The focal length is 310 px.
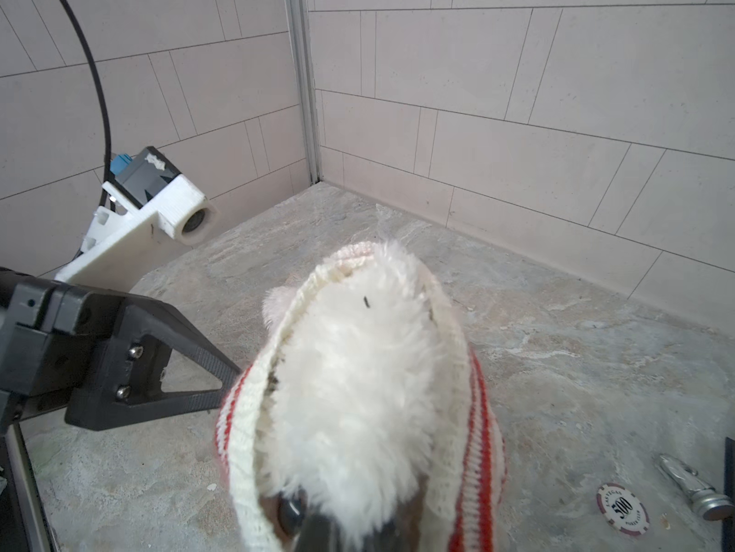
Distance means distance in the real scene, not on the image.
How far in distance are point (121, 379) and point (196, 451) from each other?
0.239m

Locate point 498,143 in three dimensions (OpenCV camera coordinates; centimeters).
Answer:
(22.1, -21.0, 56.8)

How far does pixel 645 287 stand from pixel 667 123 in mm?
224

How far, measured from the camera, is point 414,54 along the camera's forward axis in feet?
1.936

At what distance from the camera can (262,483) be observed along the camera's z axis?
8.4 centimetres

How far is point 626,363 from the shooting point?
43.2 centimetres

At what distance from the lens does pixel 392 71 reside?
2.059 feet

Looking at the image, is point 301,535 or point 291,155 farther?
point 291,155

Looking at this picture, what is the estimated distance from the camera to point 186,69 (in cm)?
57.4

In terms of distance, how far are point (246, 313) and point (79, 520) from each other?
29.1 cm

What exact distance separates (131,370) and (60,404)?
0.036m

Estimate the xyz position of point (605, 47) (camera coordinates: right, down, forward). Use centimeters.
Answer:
(29.9, -27.0, 44.2)

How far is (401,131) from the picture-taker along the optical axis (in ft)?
2.208

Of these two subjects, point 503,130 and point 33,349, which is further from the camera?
point 503,130

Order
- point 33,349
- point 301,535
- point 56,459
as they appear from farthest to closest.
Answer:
point 56,459
point 33,349
point 301,535

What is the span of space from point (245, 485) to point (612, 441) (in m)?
0.424

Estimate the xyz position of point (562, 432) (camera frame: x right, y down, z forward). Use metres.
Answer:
(0.220, 0.167, 0.361)

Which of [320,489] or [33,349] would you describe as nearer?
[320,489]

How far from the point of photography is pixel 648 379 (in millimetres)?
415

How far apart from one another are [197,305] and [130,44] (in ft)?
1.357

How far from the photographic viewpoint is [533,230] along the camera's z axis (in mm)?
596

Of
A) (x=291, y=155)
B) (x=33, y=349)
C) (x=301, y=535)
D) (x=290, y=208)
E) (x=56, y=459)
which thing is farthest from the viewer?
(x=291, y=155)

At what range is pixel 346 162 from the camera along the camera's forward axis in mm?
807
